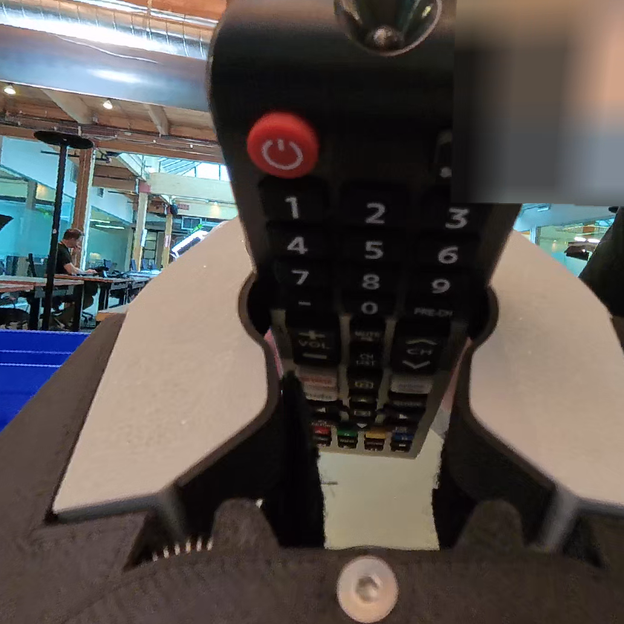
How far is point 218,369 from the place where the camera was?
0.272ft

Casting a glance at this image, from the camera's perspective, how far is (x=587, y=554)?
0.059m

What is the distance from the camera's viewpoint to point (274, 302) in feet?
0.320

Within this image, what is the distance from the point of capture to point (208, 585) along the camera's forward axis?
0.179 ft

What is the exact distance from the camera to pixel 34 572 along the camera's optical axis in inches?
2.44

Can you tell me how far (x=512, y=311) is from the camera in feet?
0.287

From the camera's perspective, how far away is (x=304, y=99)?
0.191 ft

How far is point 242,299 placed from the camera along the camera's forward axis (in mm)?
96

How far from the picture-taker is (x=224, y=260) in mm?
107

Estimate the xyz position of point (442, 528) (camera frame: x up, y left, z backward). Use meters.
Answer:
(-0.147, -0.093, -0.353)
